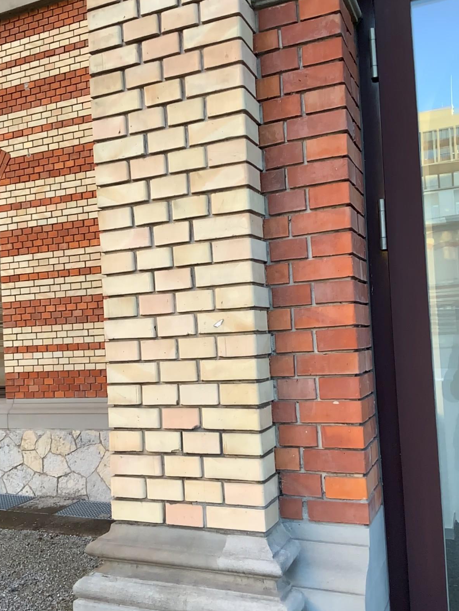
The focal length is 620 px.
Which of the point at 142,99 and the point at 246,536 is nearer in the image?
the point at 246,536

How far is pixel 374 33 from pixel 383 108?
24cm

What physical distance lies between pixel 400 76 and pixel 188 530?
1.53 m

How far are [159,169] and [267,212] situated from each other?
1.14ft

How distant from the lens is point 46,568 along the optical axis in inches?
167

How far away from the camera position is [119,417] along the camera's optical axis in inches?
74.2

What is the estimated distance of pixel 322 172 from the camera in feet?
5.92

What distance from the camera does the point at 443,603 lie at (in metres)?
1.89

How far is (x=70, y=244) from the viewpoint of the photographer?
2.00 metres

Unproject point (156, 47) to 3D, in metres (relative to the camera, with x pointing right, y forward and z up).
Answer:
(-0.22, 1.87, 0.78)

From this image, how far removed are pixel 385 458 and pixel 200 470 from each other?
585mm

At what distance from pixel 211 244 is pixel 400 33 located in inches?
36.4

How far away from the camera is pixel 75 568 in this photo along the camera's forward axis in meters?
4.25

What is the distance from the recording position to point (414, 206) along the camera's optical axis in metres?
1.94

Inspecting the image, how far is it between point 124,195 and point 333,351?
791mm

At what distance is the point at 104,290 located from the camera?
1.92 metres

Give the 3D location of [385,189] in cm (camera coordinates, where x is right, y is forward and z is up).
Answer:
(49, 196, 37)

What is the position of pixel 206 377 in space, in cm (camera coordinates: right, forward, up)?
(-7, 178, -21)

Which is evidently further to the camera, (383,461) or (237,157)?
(383,461)

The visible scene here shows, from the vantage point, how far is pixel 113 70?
1.92 m
